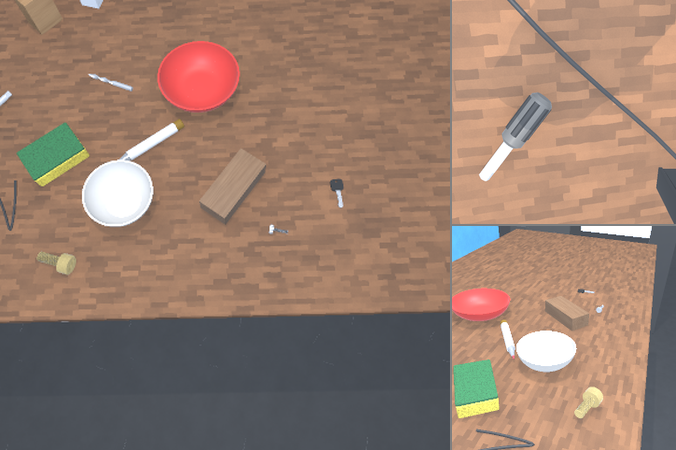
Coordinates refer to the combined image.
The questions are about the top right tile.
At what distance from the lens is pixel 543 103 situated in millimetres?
212

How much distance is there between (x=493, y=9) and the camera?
203mm

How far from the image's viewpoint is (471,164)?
0.24 meters

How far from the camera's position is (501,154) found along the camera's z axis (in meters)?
0.23

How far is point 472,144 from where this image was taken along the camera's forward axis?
9.24 inches

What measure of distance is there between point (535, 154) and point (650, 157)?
0.11 meters

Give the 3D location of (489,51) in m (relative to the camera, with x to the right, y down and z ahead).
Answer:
(-0.057, -0.047, 0.212)

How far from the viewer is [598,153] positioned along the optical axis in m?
0.26

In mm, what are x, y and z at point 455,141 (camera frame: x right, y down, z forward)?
(-89, 24, 232)

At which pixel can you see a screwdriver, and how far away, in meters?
(519,130), 0.215 meters

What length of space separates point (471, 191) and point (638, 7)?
0.21 meters

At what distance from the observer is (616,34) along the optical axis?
0.22 metres

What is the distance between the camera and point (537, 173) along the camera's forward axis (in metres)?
0.25
